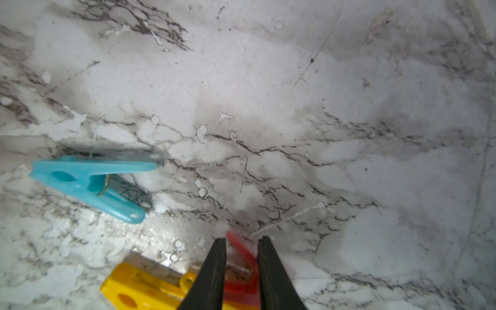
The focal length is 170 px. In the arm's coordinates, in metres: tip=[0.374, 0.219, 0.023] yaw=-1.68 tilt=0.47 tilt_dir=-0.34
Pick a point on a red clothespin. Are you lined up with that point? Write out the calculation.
Red clothespin: pixel (241, 252)
Going straight down, the gripper lands at: (240, 239)
Gap right in the picture ≈ 0.001 m
Gap up in the picture ≈ -0.008 m
Picture right, in the arm's axes = (cos(yaw), sin(yaw)) = (cos(-1.68), sin(-1.68)) = (-0.109, -0.994)
Picture up, in the arm's axes = (-sin(yaw), cos(yaw)) = (0.994, -0.109)
Move = gap right × picture right + gap up × picture up = 0.001 × (-0.109, -0.994) + (-0.008) × (0.994, -0.109) = (-0.008, 0.000) m
Goal = tip + move = (0.374, 0.219) + (-0.008, 0.000) = (0.366, 0.219) m
Distance to move = √((-0.008)² + 0.000²) = 0.008 m
Lined up (within 0.02 m)? 0.008 < 0.02, so yes
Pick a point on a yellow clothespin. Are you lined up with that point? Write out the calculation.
Yellow clothespin: pixel (140, 289)
Going straight down, the gripper lands at: (240, 239)
Gap right in the picture ≈ -0.054 m
Gap up in the picture ≈ -0.019 m
Picture right, in the arm's axes = (cos(yaw), sin(yaw)) = (cos(-1.68), sin(-1.68)) = (-0.109, -0.994)
Picture up, in the arm's axes = (-sin(yaw), cos(yaw)) = (0.994, -0.109)
Move = gap right × picture right + gap up × picture up = -0.054 × (-0.109, -0.994) + (-0.019) × (0.994, -0.109) = (-0.013, 0.056) m
Goal = tip + move = (0.374, 0.219) + (-0.013, 0.056) = (0.361, 0.275) m
Distance to move = √((-0.013)² + 0.056²) = 0.057 m
Lined up (within 0.02 m)? 0.057 ≥ 0.02, so no
